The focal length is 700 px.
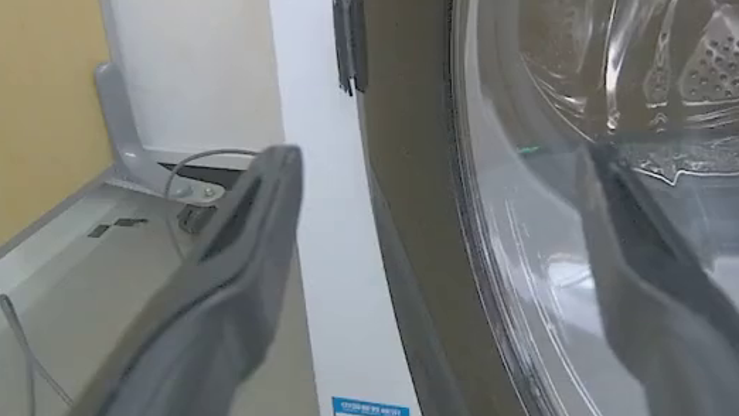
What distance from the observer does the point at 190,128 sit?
46.28 inches

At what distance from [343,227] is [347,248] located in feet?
0.06

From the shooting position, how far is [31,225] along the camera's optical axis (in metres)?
1.04

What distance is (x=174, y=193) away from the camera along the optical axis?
45.53 inches

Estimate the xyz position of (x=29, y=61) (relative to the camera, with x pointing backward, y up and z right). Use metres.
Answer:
(-0.971, 0.201, -0.465)

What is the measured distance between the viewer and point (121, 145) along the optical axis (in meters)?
1.15

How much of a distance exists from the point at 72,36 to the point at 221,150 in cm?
28.5

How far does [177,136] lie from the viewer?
46.92 inches

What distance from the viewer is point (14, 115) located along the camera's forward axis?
0.97 metres

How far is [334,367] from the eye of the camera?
23.44 inches

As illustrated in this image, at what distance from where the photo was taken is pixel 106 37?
3.573 feet

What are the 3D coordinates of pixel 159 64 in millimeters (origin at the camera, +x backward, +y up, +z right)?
(-1123, 230, -337)

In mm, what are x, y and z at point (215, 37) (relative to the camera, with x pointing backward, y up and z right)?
(-1068, 262, -238)

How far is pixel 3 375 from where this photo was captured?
2.976 ft
